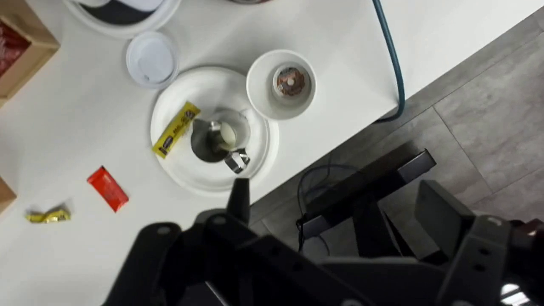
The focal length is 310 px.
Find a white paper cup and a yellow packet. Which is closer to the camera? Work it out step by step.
White paper cup: at (279, 108), depth ~ 43.0 cm
Yellow packet: at (176, 130), depth ~ 54.2 cm
Compare the depths: 43.0 < 54.2
Closer: white paper cup
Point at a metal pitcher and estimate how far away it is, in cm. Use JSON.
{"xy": [208, 144], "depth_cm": 46.1}
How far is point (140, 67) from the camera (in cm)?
53.1
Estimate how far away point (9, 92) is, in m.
0.578
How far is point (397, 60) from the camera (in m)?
0.457
